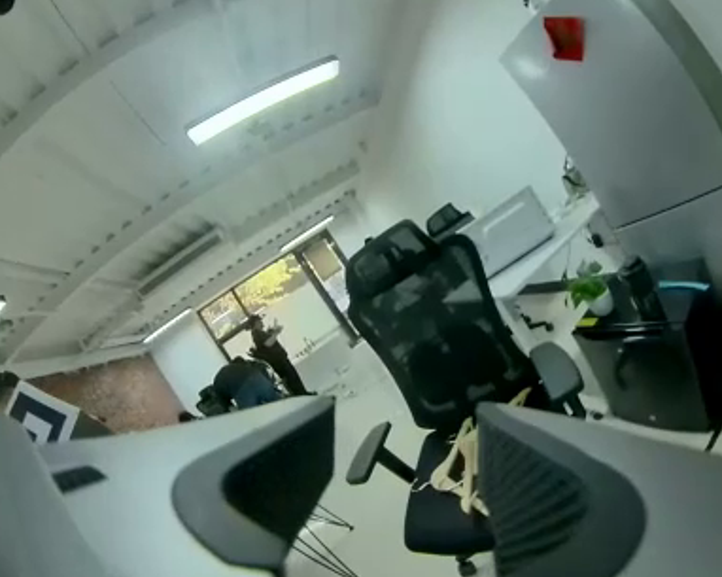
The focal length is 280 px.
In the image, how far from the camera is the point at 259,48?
66.95 inches

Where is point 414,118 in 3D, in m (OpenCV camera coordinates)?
(0.525, -1.771, 2.614)

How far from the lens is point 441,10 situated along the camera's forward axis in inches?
56.41

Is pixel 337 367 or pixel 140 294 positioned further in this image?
pixel 337 367

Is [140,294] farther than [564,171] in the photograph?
Yes

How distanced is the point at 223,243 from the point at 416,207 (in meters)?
2.78

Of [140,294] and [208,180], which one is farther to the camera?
[140,294]

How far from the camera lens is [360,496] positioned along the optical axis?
187.5 centimetres

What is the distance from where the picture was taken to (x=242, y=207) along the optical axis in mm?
4093

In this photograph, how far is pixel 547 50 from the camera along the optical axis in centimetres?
66.1

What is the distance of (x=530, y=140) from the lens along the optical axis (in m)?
1.55

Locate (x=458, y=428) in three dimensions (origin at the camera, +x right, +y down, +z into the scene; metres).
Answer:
(0.322, 0.492, 0.909)

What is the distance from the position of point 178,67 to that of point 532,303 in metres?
3.46

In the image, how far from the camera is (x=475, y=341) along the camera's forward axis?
870 mm

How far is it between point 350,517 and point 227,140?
3.39 m

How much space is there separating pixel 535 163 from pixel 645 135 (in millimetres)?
1167

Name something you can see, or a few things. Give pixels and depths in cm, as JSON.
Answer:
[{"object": "office chair", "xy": [439, 343], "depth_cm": 92.4}]

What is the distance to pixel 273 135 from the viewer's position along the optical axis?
9.468 ft
